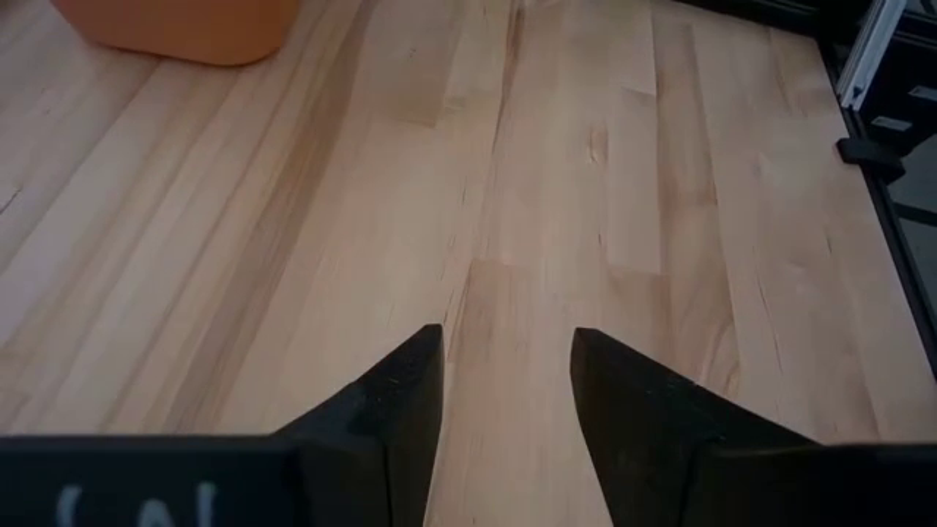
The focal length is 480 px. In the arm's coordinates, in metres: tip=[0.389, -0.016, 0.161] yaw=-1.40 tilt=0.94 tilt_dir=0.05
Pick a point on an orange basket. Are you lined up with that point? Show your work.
Orange basket: at (174, 27)
Going straight down, the gripper lands at: (439, 476)
Offset right in the picture ≈ -0.197 m
Offset up in the picture ≈ 0.266 m
Picture right, in the arm's axes = (cos(yaw), sin(yaw)) = (cos(-1.40), sin(-1.40)) = (0.170, -0.985)
Picture up, in the arm's axes = (-sin(yaw), cos(yaw)) = (0.985, 0.170)
Move = offset right × picture right + offset up × picture up = -0.197 × (0.170, -0.985) + 0.266 × (0.985, 0.170) = (0.229, 0.239) m
Target = tip + move = (0.389, -0.016) + (0.229, 0.239) = (0.618, 0.223) m
Distance to move = √(0.229² + 0.239²) = 0.331 m
Lined up (within 0.02 m)? 0.331 ≥ 0.02, so no
